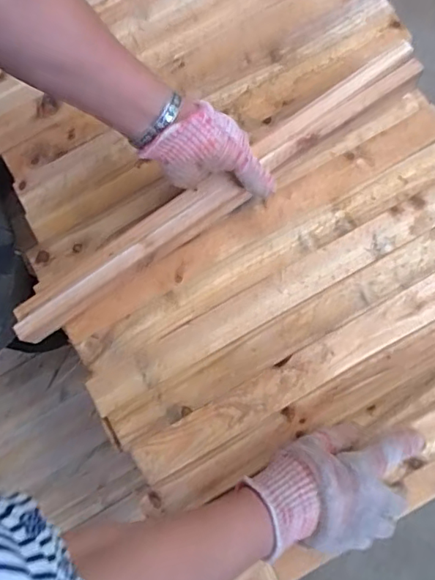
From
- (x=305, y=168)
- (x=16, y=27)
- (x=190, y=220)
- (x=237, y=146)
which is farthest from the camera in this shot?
(x=305, y=168)

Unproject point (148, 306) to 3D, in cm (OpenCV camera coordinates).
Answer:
(-7.7, 1.8, 60.0)

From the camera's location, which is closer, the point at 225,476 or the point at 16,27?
the point at 16,27

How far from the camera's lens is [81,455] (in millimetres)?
1250

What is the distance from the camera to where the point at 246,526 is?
445 mm

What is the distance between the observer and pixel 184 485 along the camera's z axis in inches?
22.37

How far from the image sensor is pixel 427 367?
58.5cm

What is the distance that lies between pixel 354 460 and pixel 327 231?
24.2cm

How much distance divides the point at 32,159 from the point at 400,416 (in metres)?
0.502

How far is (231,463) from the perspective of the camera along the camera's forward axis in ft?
1.885

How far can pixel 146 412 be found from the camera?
0.582 meters

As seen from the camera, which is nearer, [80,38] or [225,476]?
[80,38]

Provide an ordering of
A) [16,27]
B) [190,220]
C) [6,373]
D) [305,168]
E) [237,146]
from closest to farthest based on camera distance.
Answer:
[16,27] < [237,146] < [190,220] < [305,168] < [6,373]

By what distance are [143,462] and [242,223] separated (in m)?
0.276

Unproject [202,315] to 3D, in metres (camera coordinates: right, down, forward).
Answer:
(-0.017, 0.027, 0.598)

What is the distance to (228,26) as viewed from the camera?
653 millimetres

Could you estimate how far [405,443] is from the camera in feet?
1.743

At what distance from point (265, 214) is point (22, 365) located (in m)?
0.870

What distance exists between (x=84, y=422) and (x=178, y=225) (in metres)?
0.869

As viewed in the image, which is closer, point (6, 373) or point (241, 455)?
point (241, 455)

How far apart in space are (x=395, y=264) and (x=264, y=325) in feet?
0.518

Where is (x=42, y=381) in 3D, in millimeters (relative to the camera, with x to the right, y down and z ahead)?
(-407, 211, 1266)

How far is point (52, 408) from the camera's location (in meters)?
1.303
